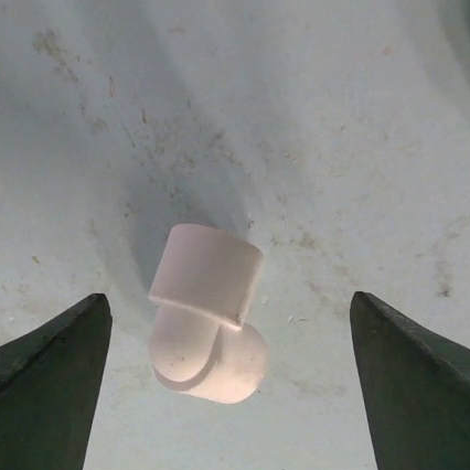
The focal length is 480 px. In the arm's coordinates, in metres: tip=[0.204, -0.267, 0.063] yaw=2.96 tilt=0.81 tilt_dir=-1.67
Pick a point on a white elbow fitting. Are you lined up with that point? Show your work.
White elbow fitting: pixel (206, 349)
Where the gripper would land if lowered vertically: (235, 296)
Offset right in the picture ≈ -0.009 m
Offset up in the picture ≈ -0.018 m
Picture right, in the arm's axes = (cos(yaw), sin(yaw)) = (cos(2.96), sin(2.96)) = (-0.984, 0.181)
Picture up, in the arm's axes = (-sin(yaw), cos(yaw)) = (-0.181, -0.984)
Move = offset right × picture right + offset up × picture up = -0.009 × (-0.984, 0.181) + (-0.018) × (-0.181, -0.984) = (0.012, 0.016) m
Target = tip + move = (0.204, -0.267) + (0.012, 0.016) = (0.216, -0.251) m
Length of the move = √(0.012² + 0.016²) = 0.02000 m
Lined up (within 0.02 m)? 0.02000 ≥ 0.02, so no
